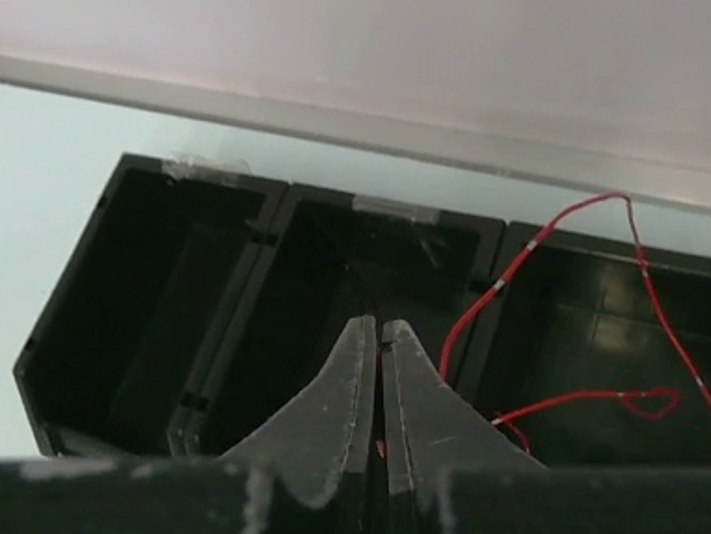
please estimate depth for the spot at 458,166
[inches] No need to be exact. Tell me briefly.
Estimated at 18in.
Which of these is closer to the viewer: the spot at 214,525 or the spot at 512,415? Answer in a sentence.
The spot at 214,525 is closer.
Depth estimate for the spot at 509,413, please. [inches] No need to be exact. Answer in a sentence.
The spot at 509,413 sits about 14in away.
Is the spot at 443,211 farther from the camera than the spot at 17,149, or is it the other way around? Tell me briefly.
The spot at 17,149, by depth.
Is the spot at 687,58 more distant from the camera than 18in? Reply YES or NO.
NO.
